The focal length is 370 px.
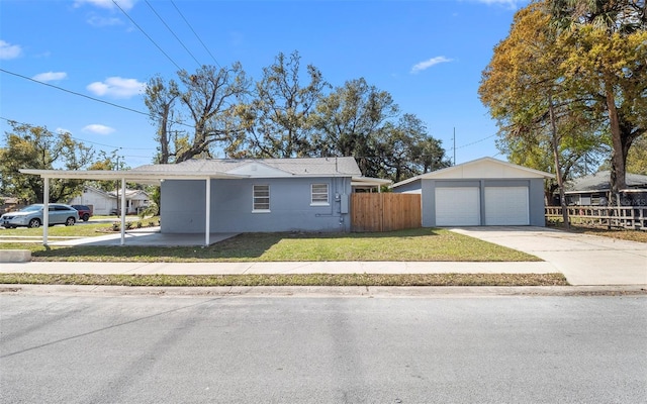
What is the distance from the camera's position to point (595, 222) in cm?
2050

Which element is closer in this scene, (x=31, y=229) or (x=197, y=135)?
(x=31, y=229)

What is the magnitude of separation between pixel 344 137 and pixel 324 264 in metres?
27.3

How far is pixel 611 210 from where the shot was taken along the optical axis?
18812mm

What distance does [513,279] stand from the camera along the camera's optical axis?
291 inches

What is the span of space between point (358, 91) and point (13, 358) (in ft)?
112

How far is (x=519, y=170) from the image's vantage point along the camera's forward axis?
19.8 m

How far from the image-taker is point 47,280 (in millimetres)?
7543

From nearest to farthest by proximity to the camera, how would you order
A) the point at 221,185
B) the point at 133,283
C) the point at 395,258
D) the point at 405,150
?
1. the point at 133,283
2. the point at 395,258
3. the point at 221,185
4. the point at 405,150

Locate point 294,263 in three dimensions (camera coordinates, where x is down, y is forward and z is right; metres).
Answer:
(1.53, 9.24, -0.72)

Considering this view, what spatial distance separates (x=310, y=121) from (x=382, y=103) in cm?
747

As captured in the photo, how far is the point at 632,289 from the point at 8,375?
9.33 metres

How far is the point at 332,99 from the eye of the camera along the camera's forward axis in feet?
113

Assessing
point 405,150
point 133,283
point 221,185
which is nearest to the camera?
point 133,283

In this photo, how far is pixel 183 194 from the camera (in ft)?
56.9

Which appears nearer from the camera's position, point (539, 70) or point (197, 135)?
point (539, 70)

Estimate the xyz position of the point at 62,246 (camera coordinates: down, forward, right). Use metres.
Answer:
(1.50, 12.35, -8.74)

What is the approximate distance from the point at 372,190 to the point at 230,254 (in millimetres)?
24071

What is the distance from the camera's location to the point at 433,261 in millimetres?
9328

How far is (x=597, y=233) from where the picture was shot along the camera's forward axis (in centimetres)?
1569

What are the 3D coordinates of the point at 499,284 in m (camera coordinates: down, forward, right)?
(1.58, 7.09, 3.38)

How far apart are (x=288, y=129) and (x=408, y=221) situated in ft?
63.7

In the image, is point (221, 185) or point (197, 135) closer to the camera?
point (221, 185)
